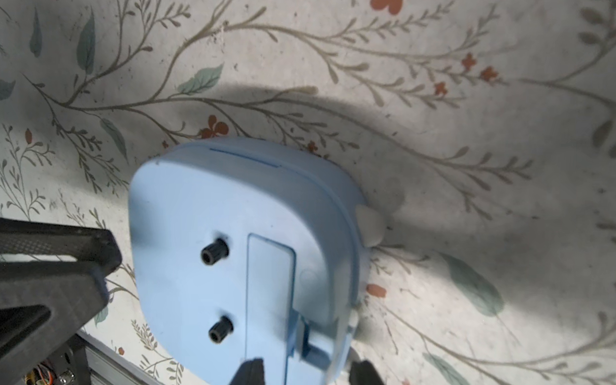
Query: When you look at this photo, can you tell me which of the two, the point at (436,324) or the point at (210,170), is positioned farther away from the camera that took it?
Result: point at (436,324)
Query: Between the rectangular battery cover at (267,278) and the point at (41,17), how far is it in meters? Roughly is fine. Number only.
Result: 0.20
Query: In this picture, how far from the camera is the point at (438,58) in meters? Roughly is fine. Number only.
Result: 0.10
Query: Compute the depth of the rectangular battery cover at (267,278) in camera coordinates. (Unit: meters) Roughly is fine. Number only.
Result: 0.11
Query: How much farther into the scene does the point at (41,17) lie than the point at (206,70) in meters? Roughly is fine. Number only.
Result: 0.04
